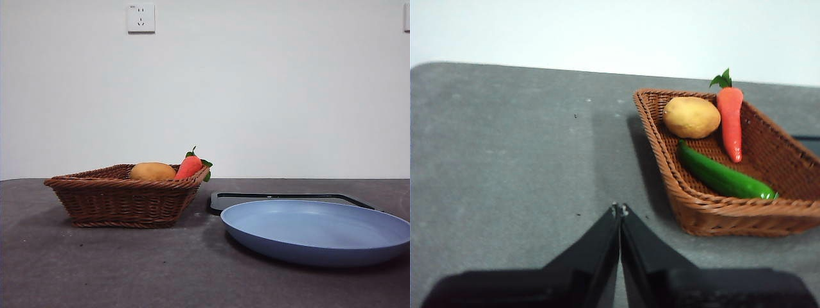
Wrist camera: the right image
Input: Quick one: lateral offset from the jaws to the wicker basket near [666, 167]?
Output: right 0.046 m
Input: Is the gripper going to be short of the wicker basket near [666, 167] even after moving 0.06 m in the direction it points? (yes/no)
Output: yes
